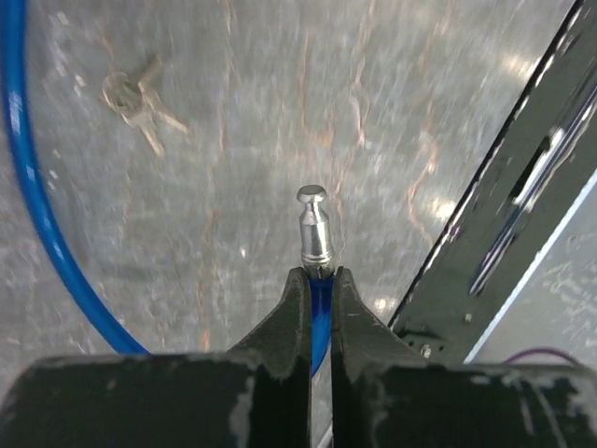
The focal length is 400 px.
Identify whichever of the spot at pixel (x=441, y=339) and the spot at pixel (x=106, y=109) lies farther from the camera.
spot at pixel (x=441, y=339)
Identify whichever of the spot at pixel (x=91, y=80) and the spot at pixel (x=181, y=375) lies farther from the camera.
spot at pixel (x=91, y=80)
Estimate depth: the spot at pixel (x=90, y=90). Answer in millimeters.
240
